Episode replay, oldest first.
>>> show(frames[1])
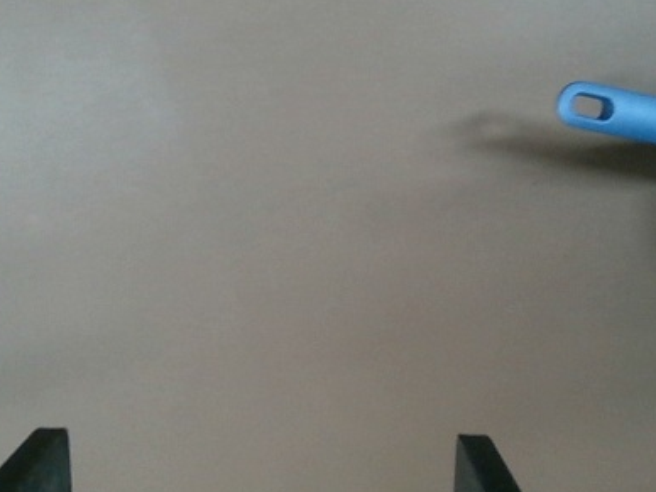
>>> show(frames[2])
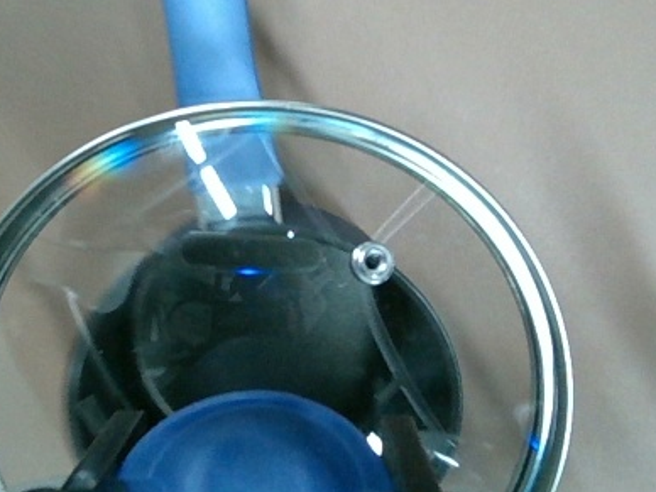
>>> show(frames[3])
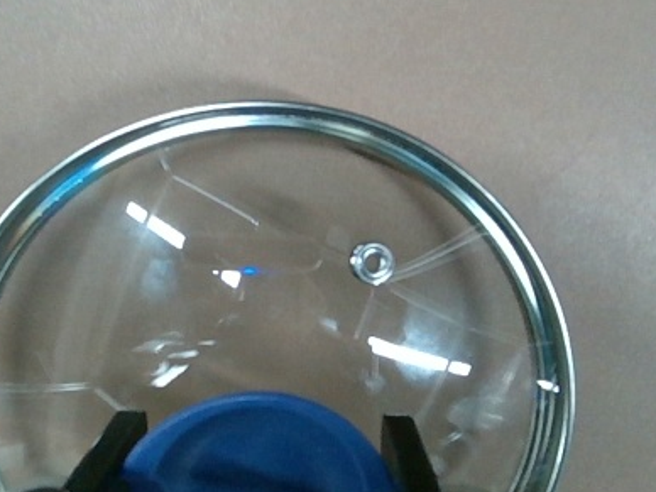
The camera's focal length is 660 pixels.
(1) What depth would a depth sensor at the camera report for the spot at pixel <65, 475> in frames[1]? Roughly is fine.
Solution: The camera is 151 mm from the spot at pixel <65, 475> in frames[1].
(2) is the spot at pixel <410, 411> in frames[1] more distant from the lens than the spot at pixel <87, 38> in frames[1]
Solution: yes
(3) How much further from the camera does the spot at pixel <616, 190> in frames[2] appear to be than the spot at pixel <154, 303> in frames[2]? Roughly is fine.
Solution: 146 mm, approximately.
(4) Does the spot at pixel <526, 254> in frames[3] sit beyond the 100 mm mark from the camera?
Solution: yes
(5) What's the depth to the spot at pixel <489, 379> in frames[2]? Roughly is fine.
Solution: Close to 320 mm.
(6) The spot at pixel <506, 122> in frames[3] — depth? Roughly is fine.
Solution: 194 mm or so.
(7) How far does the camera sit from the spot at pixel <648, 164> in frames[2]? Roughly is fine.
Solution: Estimated at 347 mm.
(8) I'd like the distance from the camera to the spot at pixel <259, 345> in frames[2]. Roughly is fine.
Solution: I'd estimate 206 mm.
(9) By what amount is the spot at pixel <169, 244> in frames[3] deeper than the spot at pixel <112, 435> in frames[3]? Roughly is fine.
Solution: About 44 mm further away.
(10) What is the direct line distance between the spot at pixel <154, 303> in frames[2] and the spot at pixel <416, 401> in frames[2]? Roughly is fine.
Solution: The distance is about 87 mm.
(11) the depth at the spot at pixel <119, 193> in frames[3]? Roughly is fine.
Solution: 183 mm or so.
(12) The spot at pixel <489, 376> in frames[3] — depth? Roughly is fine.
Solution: 203 mm, roughly.
